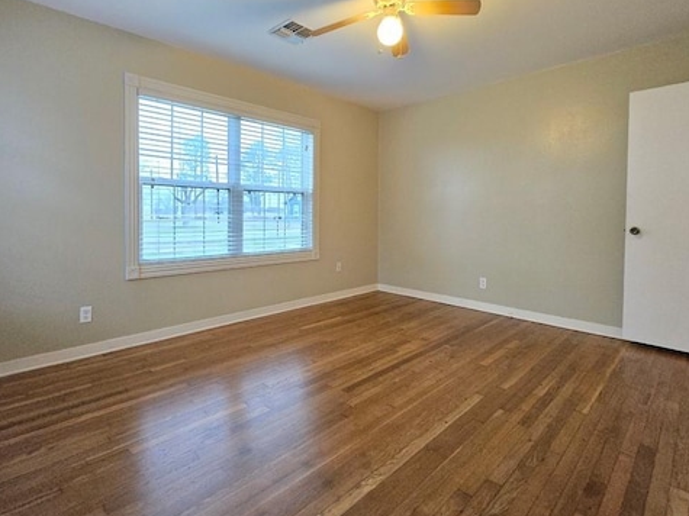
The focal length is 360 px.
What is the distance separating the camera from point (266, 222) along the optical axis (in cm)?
389

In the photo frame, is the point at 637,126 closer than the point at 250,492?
No

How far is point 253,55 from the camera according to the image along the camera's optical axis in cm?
311

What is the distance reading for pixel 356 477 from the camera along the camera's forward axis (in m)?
1.63

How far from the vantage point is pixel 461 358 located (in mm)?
2885

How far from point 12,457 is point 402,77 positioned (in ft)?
13.2

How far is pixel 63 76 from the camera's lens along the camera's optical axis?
2.44m

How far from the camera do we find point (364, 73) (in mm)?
3505

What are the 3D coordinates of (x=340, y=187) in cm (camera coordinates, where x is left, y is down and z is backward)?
(6, -95, -459)

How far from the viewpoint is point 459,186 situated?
4.32 m

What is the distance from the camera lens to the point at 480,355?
2.95m

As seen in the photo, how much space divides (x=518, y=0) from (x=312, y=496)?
3.04 metres

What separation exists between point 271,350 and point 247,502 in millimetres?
1543

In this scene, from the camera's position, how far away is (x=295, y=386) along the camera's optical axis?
7.86 feet

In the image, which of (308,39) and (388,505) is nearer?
(388,505)

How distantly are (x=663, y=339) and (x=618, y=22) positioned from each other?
8.21ft

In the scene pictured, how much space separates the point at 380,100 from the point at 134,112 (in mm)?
2871

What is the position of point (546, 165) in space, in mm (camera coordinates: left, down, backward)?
(-2050, -966, -3642)

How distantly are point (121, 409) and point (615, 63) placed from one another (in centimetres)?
463

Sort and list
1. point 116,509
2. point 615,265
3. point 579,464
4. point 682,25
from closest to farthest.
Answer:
point 116,509 → point 579,464 → point 682,25 → point 615,265

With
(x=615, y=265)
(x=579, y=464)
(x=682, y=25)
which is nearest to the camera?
(x=579, y=464)

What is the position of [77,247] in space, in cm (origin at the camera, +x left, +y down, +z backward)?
(203, -10, -266)

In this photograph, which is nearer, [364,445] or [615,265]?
[364,445]
